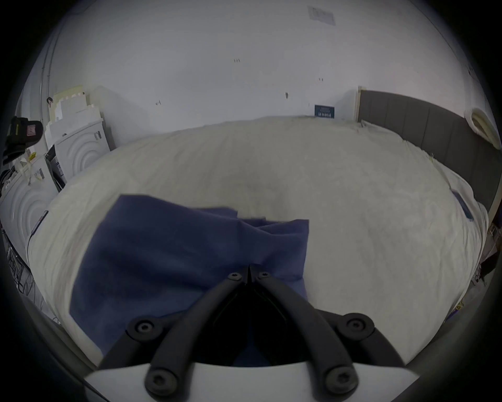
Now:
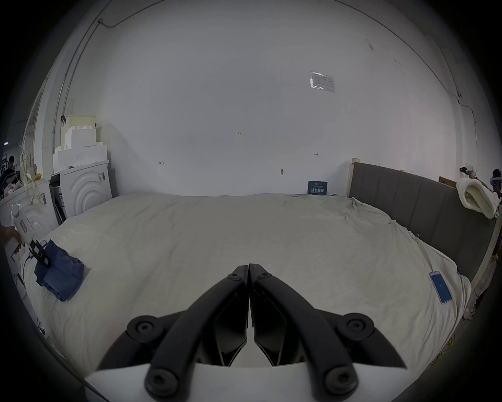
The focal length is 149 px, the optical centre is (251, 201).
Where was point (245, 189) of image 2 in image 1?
[249, 114]
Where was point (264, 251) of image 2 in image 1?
[282, 144]
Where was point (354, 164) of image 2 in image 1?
[361, 92]
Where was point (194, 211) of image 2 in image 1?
[199, 133]
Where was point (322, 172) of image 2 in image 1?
[328, 97]
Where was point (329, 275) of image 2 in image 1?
[355, 163]
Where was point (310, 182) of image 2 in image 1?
[316, 106]
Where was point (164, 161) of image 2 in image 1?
[160, 100]
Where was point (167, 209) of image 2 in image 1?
[170, 138]
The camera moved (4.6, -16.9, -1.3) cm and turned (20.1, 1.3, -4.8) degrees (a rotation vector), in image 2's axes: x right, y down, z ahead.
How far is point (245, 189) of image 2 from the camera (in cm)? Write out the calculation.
In image 1: (249, 114)
Lens distortion: too large to triangulate
Depth: about 113.7 cm
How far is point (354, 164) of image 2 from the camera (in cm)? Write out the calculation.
In image 1: (361, 92)
Lens distortion: too large to triangulate
Depth: about 97.5 cm
